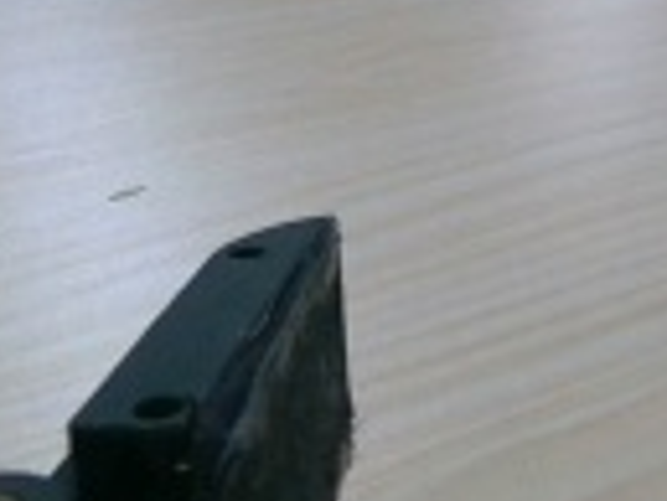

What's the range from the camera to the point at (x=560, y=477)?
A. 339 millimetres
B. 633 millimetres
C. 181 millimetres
C
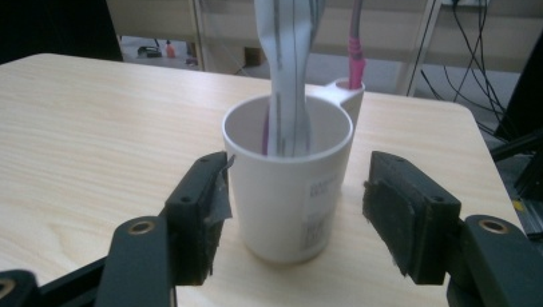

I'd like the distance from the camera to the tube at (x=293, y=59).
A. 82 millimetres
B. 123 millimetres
B
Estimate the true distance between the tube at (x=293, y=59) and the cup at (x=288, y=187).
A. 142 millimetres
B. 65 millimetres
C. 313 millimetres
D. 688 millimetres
B
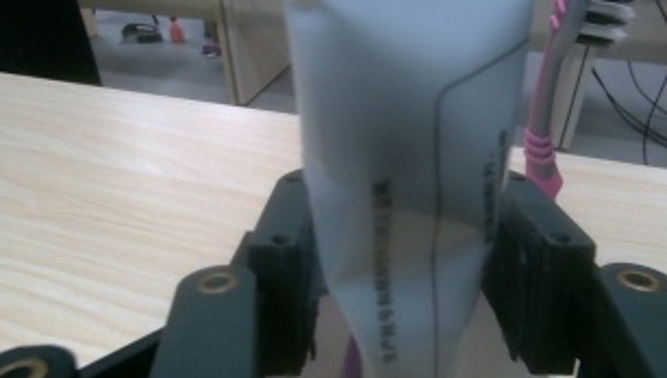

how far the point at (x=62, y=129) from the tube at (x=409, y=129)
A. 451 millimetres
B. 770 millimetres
A
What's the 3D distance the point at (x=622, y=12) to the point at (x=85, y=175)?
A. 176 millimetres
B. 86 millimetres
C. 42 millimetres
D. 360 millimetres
D
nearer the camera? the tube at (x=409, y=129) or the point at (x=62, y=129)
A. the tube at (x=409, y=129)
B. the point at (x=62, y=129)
A
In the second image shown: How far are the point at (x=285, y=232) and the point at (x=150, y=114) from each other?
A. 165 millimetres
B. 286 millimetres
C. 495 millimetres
B
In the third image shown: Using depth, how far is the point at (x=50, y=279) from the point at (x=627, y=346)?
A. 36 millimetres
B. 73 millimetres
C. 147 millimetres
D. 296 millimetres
D
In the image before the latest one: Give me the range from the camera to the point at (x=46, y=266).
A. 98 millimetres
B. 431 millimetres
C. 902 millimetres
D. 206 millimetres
D
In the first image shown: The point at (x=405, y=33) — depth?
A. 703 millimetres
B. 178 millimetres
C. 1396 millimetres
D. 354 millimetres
D
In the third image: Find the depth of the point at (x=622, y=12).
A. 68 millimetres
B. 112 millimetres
B
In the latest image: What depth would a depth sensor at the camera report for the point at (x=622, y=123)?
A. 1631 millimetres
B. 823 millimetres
A
